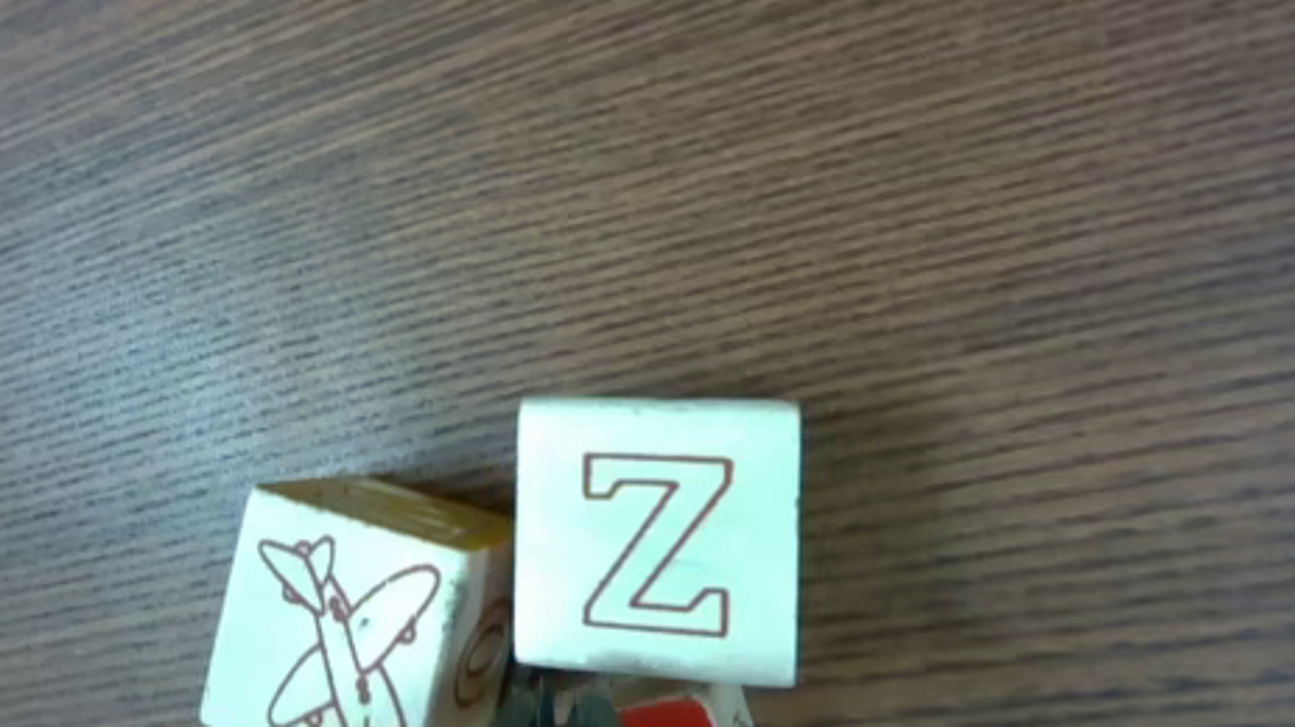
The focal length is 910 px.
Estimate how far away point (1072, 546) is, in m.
0.11
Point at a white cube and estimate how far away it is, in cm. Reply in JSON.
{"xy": [658, 479], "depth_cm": 9.6}
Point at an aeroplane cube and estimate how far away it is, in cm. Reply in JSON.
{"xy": [365, 613], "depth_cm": 10.4}
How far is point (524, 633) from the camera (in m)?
0.10
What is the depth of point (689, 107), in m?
0.12
